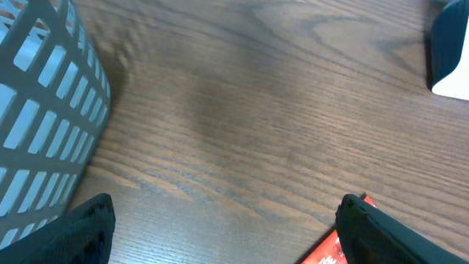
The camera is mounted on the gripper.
1. Determine the left-right offset of the white barcode scanner from the fingertips. Use a full sentence.
In the left-right direction, the white barcode scanner is displaced from the claw by 27.1 cm to the right.
2. In the direction the gripper is pointing, how far off is the white barcode scanner? Use a full sentence.
Projected onto the approach axis, the distance from the fingertips to the white barcode scanner comes to 24.8 cm.
